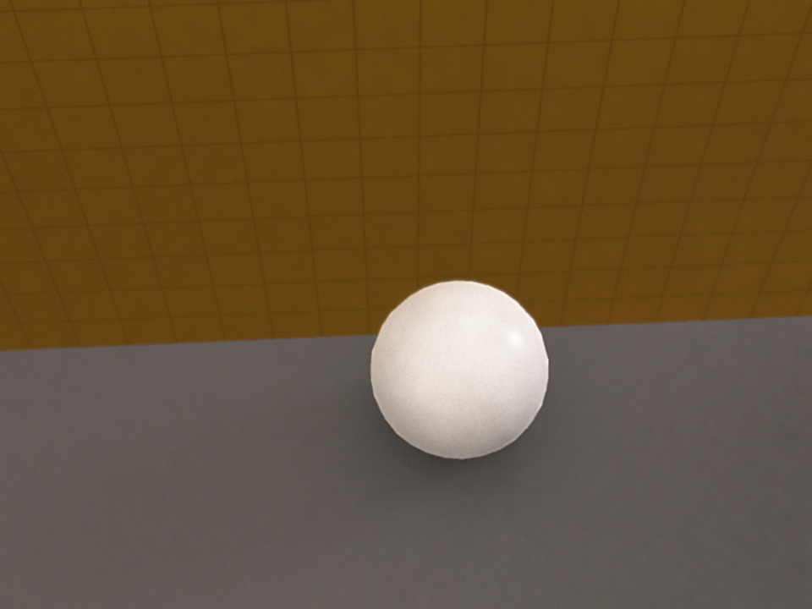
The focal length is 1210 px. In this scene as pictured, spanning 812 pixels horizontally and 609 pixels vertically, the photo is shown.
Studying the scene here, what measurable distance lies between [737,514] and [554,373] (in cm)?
8.3

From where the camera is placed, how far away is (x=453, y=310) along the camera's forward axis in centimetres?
39.6

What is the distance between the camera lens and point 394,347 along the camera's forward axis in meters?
0.399

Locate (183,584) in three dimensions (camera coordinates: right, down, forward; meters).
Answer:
(-0.075, 0.094, 0.406)

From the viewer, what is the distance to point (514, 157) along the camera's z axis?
91.4 centimetres

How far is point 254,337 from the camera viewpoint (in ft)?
3.589

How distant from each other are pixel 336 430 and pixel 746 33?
516 millimetres

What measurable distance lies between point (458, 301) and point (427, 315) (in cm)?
1.1

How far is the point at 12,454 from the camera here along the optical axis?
0.434 meters

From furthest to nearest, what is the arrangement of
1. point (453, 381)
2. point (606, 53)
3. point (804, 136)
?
point (804, 136) > point (606, 53) > point (453, 381)

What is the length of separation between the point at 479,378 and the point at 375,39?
18.52 inches

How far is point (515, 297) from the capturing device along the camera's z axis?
3.490 feet

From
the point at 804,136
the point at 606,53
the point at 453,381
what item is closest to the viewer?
the point at 453,381

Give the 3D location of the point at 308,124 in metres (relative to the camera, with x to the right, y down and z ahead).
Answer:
(-0.071, -0.130, 0.874)

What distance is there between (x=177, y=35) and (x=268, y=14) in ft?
0.208

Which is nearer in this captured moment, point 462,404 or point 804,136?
point 462,404

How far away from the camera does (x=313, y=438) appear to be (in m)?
0.438

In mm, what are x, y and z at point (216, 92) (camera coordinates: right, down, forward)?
(-132, -148, 844)

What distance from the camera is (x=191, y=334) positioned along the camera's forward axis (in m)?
1.086

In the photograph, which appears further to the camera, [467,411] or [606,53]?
[606,53]

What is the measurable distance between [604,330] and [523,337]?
7.6 cm

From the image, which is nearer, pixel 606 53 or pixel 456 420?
pixel 456 420

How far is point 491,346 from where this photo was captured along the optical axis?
39.1 centimetres
